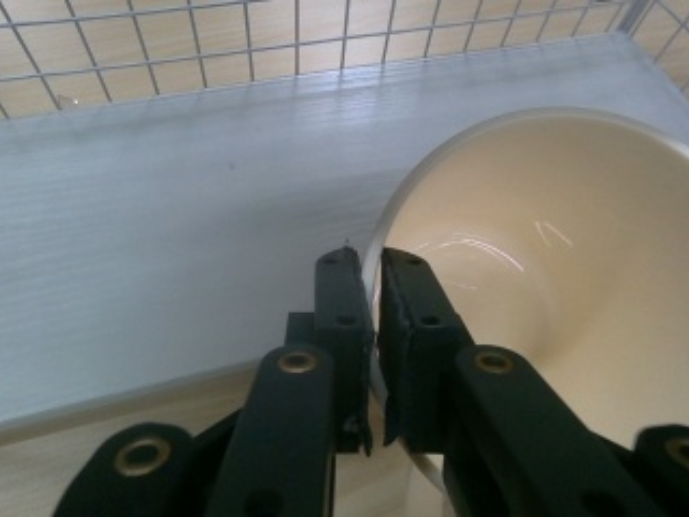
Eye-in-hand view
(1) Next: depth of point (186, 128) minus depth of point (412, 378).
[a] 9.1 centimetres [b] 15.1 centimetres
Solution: b
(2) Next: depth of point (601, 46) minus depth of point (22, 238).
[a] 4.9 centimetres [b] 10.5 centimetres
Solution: b
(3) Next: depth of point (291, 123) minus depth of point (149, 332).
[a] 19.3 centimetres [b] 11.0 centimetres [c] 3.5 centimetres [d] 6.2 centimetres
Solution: d
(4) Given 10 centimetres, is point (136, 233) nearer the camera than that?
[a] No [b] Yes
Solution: a
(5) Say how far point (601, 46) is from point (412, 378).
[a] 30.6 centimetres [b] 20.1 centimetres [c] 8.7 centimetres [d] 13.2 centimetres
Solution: a
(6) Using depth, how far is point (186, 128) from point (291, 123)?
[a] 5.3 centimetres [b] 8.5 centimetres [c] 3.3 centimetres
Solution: a
